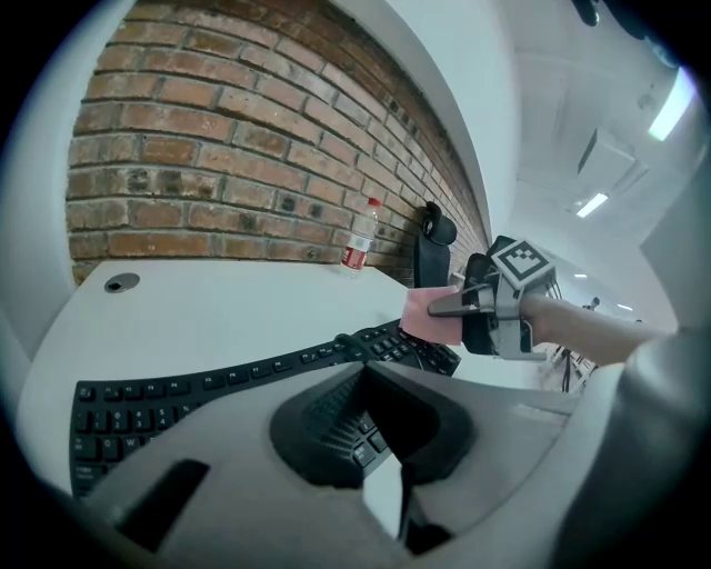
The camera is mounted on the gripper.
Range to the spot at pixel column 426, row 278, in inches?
Approx. 25.8 inches
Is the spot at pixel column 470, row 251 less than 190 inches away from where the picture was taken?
Yes
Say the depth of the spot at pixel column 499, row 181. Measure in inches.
Approx. 34.1 inches
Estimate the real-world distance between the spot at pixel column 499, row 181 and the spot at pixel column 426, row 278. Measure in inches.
Approx. 39.8 inches
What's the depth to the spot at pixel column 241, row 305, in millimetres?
Approx. 226 millimetres
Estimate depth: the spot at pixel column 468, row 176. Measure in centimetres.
Approx. 86.5 centimetres
